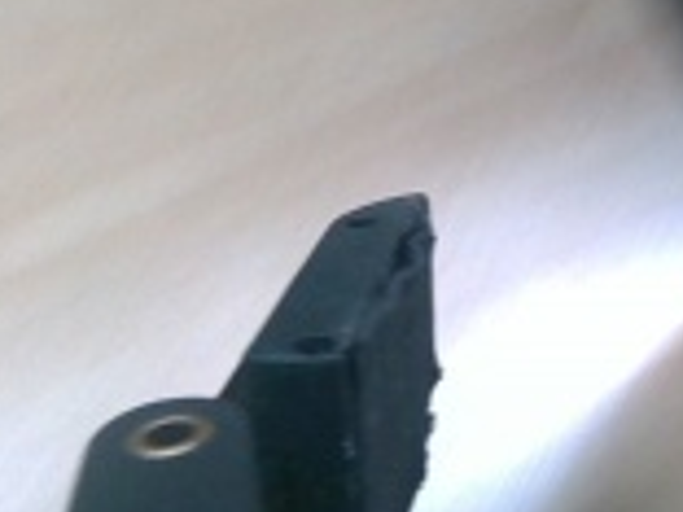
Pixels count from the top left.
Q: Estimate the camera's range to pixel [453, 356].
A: About 15.1 cm
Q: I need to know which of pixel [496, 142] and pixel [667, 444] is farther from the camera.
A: Pixel [496, 142]
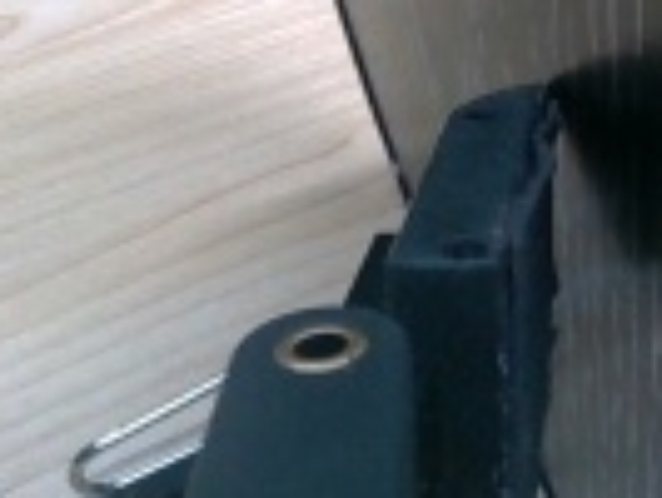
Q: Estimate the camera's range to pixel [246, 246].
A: About 24.7 cm
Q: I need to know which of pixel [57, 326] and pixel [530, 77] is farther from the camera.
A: Pixel [57, 326]
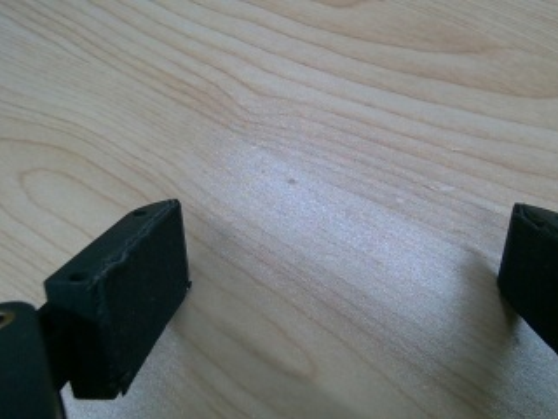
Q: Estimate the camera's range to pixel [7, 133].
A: About 12.9 cm
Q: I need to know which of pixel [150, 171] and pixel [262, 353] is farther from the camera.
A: Pixel [150, 171]
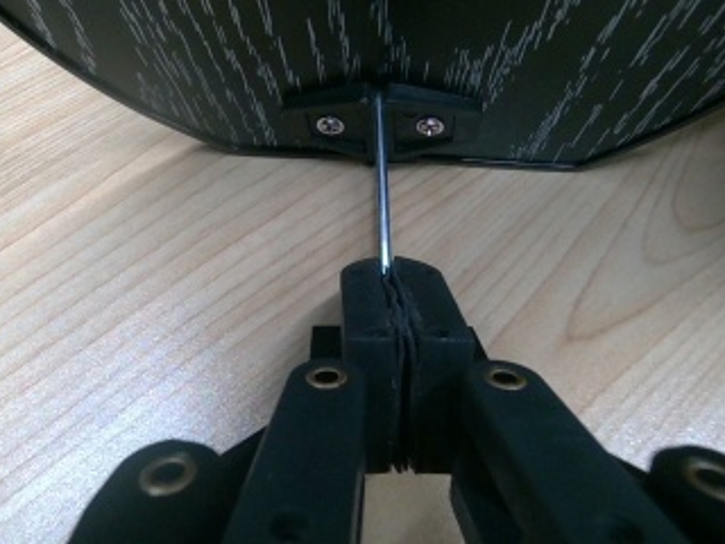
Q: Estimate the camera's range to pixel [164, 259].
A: About 12.3 cm
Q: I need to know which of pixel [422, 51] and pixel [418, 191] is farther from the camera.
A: Pixel [418, 191]
